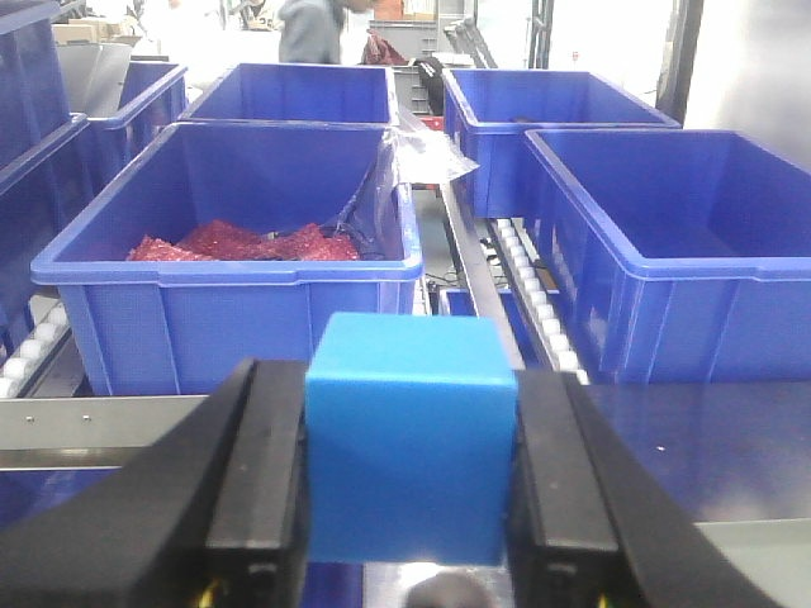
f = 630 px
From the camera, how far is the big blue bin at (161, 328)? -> Approximately 59.6cm.
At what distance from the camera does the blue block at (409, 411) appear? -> 9.7cm.
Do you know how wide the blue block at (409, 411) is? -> 3.2cm or so.
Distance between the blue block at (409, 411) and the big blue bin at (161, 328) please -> roughly 54.5cm
